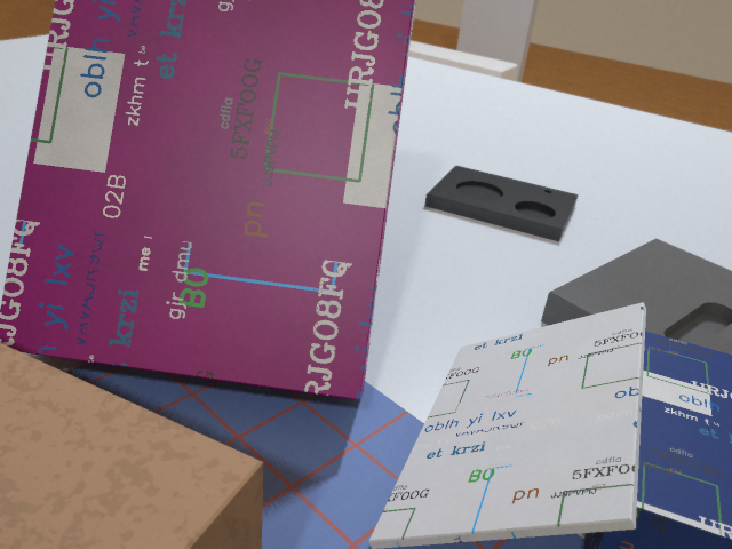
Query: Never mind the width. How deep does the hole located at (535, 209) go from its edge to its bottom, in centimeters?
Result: 0.6
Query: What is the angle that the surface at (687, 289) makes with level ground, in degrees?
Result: 0
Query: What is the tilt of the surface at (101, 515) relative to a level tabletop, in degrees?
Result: 0
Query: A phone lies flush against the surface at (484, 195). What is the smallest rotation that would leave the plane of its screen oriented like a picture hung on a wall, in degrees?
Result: 84
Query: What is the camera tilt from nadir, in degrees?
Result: 60
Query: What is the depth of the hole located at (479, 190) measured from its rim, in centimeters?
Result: 0.4
